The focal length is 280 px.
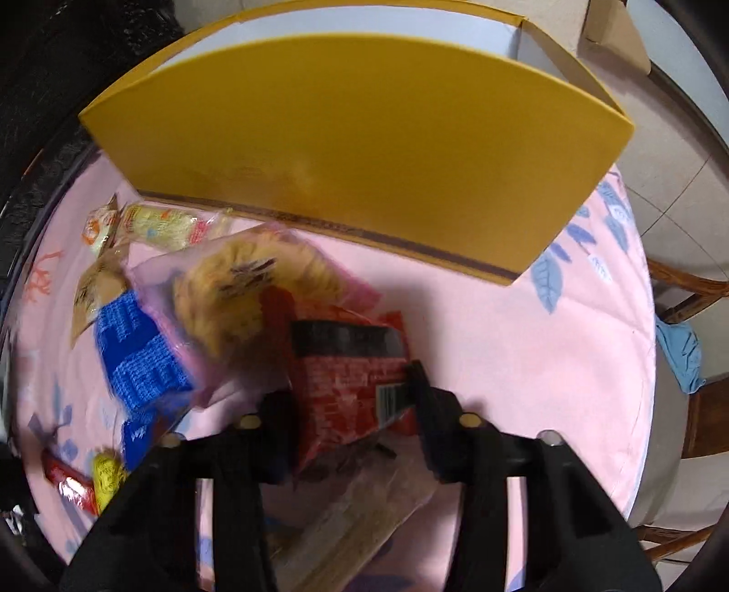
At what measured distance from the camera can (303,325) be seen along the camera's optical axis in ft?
0.290

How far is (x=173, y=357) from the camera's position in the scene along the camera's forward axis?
0.104 metres

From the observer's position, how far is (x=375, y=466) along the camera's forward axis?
0.384ft

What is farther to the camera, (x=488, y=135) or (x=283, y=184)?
(x=283, y=184)

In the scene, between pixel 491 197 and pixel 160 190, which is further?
pixel 160 190

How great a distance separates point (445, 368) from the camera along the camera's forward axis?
134 millimetres

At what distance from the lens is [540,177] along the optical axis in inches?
2.97

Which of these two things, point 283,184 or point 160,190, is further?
point 160,190

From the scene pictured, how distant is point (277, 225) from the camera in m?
0.148

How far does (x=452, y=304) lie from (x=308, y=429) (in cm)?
10.1

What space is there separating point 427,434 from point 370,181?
0.098m

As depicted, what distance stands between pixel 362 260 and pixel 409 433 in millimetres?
97

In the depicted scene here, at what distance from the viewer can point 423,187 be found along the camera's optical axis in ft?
0.340

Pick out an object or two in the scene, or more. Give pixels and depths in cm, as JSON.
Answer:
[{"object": "yellow box", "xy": [364, 136], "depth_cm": 8.8}, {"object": "red packet", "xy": [351, 378], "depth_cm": 9.1}]

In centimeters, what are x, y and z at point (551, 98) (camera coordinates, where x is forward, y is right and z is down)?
(4.8, 5.2, -5.4)

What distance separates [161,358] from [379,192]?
0.124 m

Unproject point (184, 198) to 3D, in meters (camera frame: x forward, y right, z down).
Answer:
(0.169, -0.132, -0.074)

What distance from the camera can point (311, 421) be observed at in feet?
0.261
